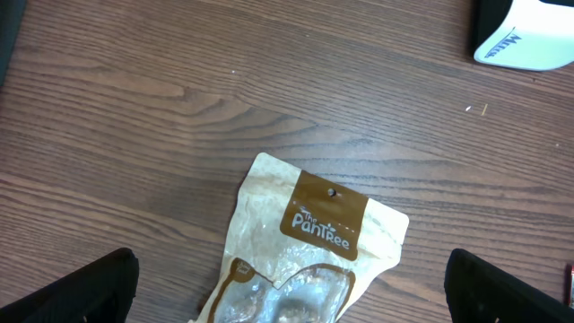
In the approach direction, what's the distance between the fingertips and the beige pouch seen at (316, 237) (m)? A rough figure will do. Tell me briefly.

0.12 metres ahead.

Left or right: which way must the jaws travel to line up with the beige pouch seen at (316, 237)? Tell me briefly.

Right for the beige pouch seen at (316, 237).

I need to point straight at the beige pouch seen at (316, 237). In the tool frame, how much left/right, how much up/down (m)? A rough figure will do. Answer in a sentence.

Move the gripper 0.02 metres to the right and 0.09 metres down.

